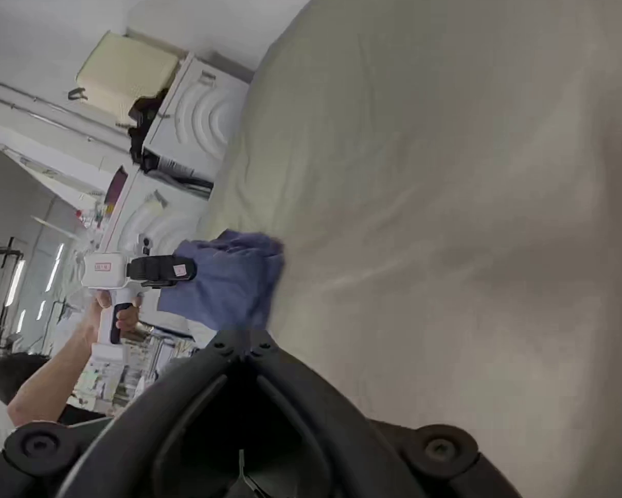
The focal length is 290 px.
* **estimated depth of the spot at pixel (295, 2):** 89.5 cm
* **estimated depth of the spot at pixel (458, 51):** 21.2 cm
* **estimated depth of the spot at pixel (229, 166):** 93.8 cm
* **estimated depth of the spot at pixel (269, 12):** 96.4 cm
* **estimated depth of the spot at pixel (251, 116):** 90.1 cm
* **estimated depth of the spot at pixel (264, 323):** 38.3 cm
